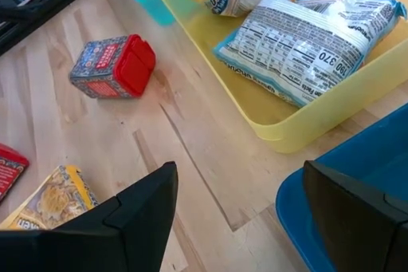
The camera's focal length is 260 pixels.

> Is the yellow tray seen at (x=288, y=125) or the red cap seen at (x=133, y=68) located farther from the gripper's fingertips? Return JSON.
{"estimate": "red cap"}
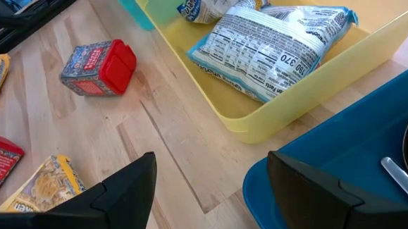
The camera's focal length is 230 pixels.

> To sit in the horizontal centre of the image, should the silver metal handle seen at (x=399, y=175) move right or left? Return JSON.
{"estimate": "left"}
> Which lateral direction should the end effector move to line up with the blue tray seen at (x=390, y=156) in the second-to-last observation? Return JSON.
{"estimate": "right"}
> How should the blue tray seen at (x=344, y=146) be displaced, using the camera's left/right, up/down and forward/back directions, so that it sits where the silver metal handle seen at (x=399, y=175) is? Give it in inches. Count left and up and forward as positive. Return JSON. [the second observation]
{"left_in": -1.1, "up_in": -0.7, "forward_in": -0.7}
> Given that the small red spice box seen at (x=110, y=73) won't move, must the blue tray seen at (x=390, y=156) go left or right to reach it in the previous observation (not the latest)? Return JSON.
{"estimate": "left"}
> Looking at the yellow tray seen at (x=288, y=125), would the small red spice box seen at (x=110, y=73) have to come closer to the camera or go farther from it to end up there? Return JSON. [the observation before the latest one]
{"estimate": "closer"}
